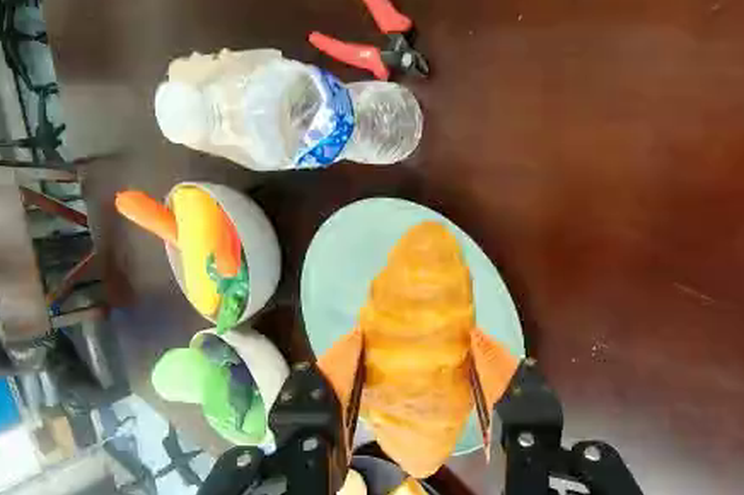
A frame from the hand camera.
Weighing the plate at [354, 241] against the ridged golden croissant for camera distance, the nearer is the ridged golden croissant.
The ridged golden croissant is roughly 4.6 centimetres across.
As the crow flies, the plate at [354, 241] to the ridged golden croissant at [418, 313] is 22.8 centimetres.
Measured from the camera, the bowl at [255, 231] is 41.9 centimetres away.
